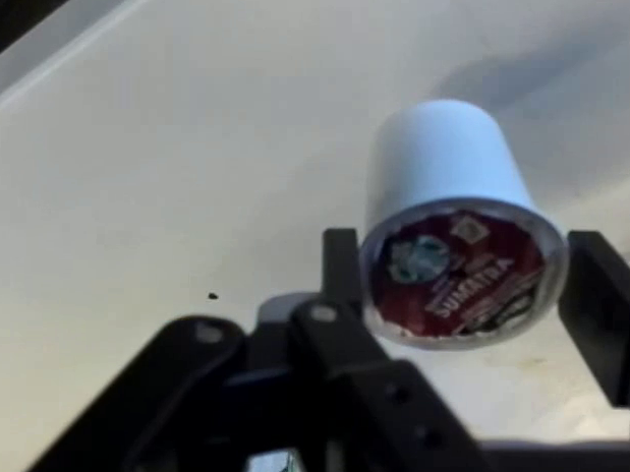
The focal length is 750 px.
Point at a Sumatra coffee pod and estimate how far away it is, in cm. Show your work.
Location: (462, 250)
Opposite edges: (367, 224), (553, 224)
Apparent span = 553 - 367 = 186 px
Physical span ≈ 3.9 cm
Distance from the camera = focal length * physical span / apparent span = 750 * 3.9 / 186 = 15.7 cm
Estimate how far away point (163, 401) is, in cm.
10.1
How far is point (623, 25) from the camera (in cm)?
20.8
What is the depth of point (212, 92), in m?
0.213
